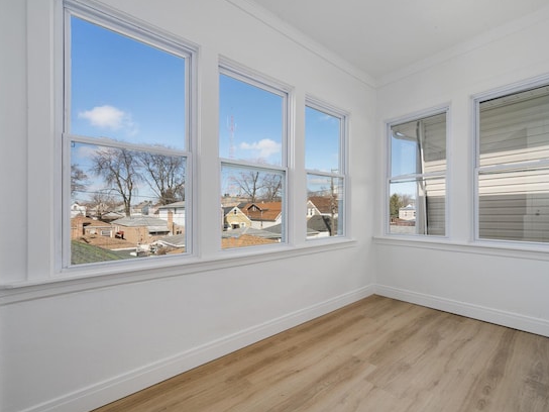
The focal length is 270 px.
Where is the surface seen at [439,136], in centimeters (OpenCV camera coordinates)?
(205, -85, 335)

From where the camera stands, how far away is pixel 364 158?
145 inches

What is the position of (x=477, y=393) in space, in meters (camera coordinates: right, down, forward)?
(1.35, 1.24, 1.77)

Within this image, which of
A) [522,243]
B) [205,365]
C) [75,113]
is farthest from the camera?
[522,243]

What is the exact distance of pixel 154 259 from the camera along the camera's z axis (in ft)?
6.52

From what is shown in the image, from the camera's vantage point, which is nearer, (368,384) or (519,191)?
(368,384)

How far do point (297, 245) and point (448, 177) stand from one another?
2.01 metres

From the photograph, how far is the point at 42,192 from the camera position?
152 centimetres

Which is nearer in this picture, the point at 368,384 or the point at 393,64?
the point at 368,384

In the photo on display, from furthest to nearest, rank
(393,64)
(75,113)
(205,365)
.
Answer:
1. (393,64)
2. (205,365)
3. (75,113)

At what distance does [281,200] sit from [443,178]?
2067mm

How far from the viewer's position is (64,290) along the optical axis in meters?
1.58

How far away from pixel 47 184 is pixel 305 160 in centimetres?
218

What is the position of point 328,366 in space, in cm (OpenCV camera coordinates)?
(42, 124, 209)

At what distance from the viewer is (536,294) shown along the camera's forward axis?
2.58 metres

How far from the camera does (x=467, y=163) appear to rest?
9.87ft

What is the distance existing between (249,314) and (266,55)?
238 centimetres

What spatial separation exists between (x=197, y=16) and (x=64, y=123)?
125 centimetres

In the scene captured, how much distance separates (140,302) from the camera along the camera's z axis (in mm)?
1841

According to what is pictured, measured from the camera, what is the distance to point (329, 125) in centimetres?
336

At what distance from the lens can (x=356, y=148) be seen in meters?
3.57

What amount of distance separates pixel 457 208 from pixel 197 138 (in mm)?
2908

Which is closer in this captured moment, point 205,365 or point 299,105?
point 205,365
